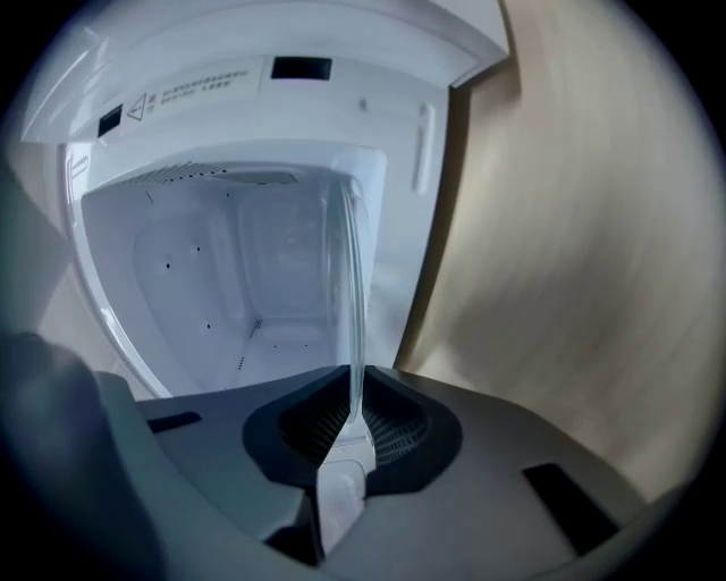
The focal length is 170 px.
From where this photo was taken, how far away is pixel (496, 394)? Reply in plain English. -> Looking through the camera, pixel (496, 394) is about 6.5 centimeters away.
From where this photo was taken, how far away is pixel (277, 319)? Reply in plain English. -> Looking through the camera, pixel (277, 319) is about 34.7 centimeters away.
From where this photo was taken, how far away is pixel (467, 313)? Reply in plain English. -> Looking through the camera, pixel (467, 313) is about 8.4 centimeters away.
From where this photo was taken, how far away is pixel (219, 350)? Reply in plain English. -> Looking through the camera, pixel (219, 350) is about 20.4 centimeters away.
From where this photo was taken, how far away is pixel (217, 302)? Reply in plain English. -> Looking through the camera, pixel (217, 302) is about 22.2 centimeters away.
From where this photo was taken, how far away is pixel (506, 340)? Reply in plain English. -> Looking through the camera, pixel (506, 340) is about 6.3 centimeters away.
